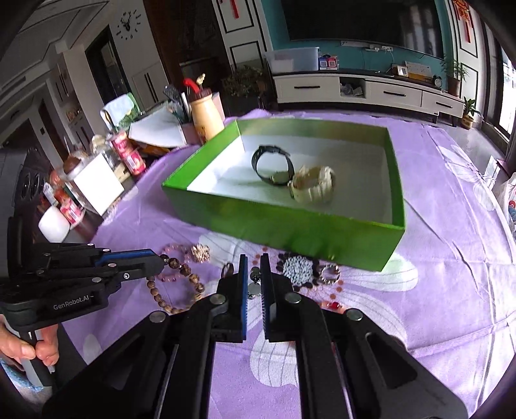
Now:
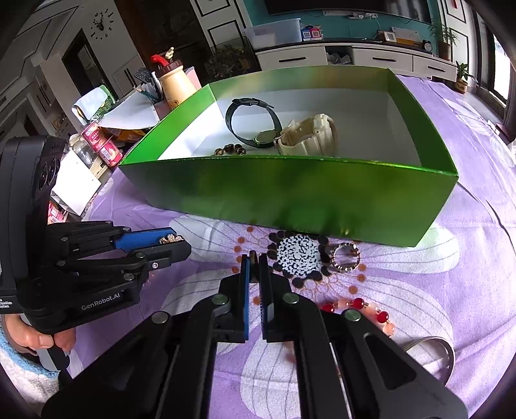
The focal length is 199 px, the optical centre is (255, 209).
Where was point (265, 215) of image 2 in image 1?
[277, 240]
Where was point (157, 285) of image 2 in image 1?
[187, 284]
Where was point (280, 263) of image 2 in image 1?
[284, 274]
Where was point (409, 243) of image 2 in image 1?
[376, 269]
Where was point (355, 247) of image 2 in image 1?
[337, 268]
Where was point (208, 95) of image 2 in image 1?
[234, 131]
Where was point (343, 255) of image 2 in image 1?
[328, 273]
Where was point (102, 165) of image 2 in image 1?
[125, 171]
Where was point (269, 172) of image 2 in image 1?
[286, 216]
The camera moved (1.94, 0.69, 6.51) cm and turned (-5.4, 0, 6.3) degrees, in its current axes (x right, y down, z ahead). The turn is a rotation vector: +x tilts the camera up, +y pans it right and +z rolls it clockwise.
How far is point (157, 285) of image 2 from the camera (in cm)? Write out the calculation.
In image 1: (187, 284)
Lens distortion: too large to triangulate
Depth by eye ≈ 15.7 cm
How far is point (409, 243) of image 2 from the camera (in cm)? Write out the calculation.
In image 1: (376, 269)
Lens distortion: too large to triangulate
Depth by eye ≈ 10.9 cm
